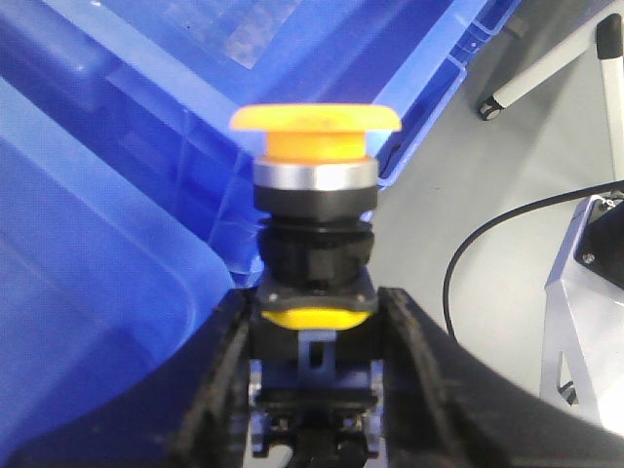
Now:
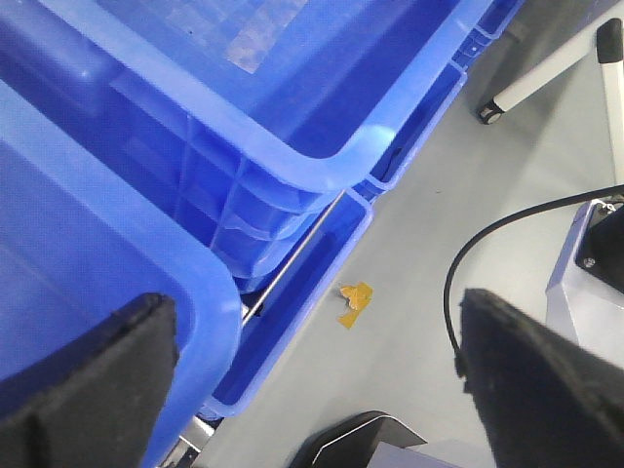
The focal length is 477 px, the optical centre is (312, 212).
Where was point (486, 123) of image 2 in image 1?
[485, 119]
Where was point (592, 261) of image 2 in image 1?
[591, 257]
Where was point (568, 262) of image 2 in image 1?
[568, 258]
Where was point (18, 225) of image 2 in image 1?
[15, 220]
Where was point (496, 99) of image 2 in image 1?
[496, 96]
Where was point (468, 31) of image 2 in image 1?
[466, 26]
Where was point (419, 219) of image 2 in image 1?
[419, 215]
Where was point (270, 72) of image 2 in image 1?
[268, 67]
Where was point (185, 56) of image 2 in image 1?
[183, 51]
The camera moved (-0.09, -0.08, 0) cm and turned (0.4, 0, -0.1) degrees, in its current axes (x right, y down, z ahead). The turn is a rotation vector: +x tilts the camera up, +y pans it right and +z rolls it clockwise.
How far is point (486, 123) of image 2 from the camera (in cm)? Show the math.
Match in image 1: (485, 119)
Lens distortion: small
Without the rotation = (485, 119) rotated by (-0.4, 0, 0.1) degrees = (485, 123)
Parallax in x = 485 - 486 = -1 px, too small to triangulate
Estimated depth ≈ 149.8 cm
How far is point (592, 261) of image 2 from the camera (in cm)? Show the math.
Match in image 1: (591, 257)
Lens distortion: small
Without the rotation = (591, 257) rotated by (-0.4, 0, 0.1) degrees = (591, 261)
Parallax in x = 591 - 592 = -1 px, too small to triangulate
Estimated depth ≈ 40.3 cm
